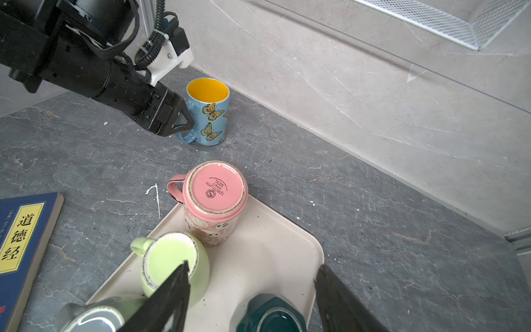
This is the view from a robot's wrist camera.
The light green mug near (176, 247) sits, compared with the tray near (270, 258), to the left in the photo.
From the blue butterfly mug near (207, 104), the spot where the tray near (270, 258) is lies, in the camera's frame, 4.5 in to the right, 10.1 in down and 1.1 in back.
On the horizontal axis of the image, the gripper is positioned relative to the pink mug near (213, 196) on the right.
